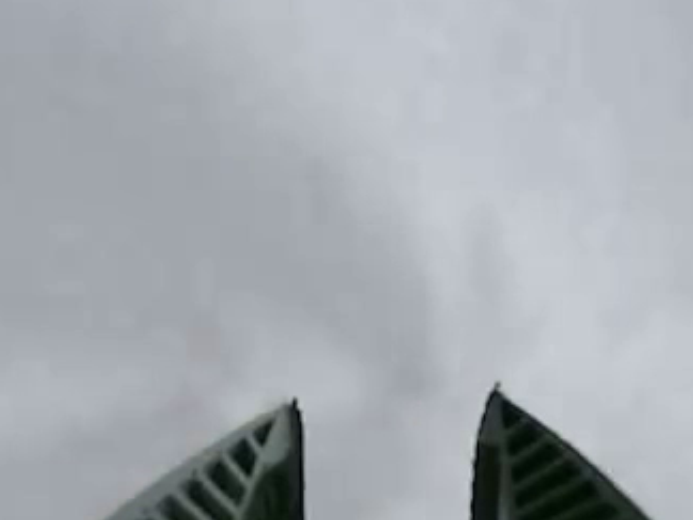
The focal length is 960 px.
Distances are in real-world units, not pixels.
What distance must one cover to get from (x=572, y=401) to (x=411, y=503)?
0.028 metres

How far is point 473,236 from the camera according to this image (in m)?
0.135

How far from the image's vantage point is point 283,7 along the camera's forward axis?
0.425 ft

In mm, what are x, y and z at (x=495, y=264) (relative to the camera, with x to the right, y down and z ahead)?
(21, 1, 135)

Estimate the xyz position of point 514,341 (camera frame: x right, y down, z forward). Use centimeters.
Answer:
(2.4, 1.2, 13.7)

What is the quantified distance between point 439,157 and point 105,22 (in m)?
0.048

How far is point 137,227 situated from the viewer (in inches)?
5.26

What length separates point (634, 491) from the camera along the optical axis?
14.2 cm

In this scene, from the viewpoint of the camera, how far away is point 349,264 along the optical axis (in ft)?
0.443

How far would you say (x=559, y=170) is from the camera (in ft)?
0.438

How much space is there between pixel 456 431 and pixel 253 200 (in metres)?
0.044

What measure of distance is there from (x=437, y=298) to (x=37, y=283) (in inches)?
2.19

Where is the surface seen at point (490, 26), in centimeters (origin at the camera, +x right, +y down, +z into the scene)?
(2.0, -3.1, 13.0)

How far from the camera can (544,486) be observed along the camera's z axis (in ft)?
0.350

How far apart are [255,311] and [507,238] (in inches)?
1.45

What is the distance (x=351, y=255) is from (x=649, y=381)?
4.7cm

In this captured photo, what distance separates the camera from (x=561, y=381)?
5.44 inches

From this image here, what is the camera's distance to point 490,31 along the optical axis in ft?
0.428
